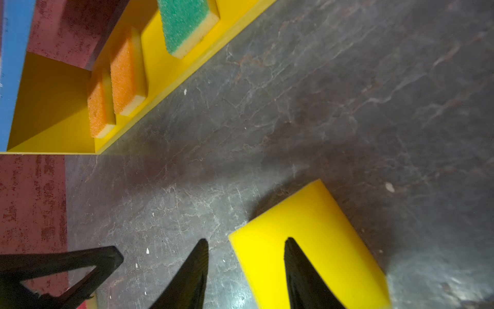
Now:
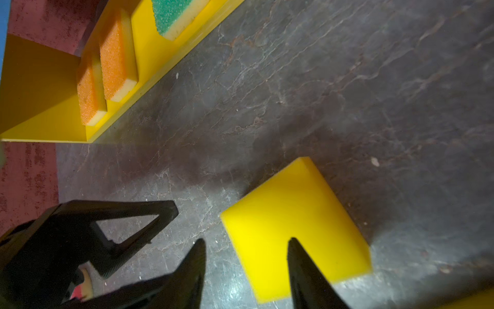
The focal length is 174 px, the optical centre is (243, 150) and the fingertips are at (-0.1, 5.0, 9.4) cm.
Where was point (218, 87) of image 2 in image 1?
[226, 105]
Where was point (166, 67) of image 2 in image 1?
[175, 83]
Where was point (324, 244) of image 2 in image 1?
[338, 274]
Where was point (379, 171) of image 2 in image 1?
[394, 197]
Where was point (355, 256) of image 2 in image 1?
[371, 287]
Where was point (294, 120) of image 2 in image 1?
[304, 140]
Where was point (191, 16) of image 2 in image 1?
[200, 36]
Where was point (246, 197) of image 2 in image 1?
[256, 219]
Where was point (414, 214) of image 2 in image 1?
[434, 244]
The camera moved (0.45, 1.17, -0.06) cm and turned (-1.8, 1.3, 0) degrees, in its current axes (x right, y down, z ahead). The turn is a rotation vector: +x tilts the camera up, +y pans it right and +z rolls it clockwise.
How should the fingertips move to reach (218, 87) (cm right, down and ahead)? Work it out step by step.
Match in image 1: (226, 105)
Lens distortion: small, but non-square pixels can throw off triangulation
Depth by eye ≈ 19.1 cm
Right of the camera ≈ -2.7 cm
Down from the camera ≈ -6.4 cm
From the fingertips = (right, down, depth) - fingertips = (-2.7, -6.4, 19.1) - (-0.1, 5.0, 9.4) = (-2.6, -11.4, 9.7) cm
Would closing now pinch that exact spot? no
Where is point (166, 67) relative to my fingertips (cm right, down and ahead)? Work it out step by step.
Match in image 1: (175, 83)
Lens distortion: small
With the camera's turn undone = (175, 83) rotated by (1.8, -1.3, 0) degrees = (169, 76)
Shift in y = 76 - 67 = 9 px, too small to triangulate
Depth by eye ≈ 23.3 cm
Right of the camera ≈ -10.3 cm
Down from the camera ≈ -10.4 cm
From the fingertips = (right, down, depth) - fingertips = (-10.3, -10.4, 23.3) - (-0.1, 5.0, 9.4) = (-10.2, -15.4, 13.9) cm
Would closing now pinch that exact spot? no
